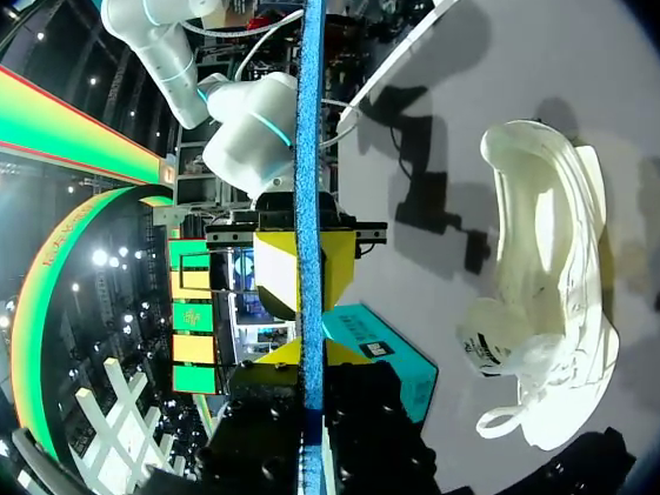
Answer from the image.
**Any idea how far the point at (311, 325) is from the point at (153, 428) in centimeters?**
757.0 cm

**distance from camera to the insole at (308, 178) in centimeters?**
6.9 cm

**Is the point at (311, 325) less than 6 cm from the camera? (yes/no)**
no

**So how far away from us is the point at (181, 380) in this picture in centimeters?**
571.2 cm

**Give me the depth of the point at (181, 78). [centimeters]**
32.1 cm

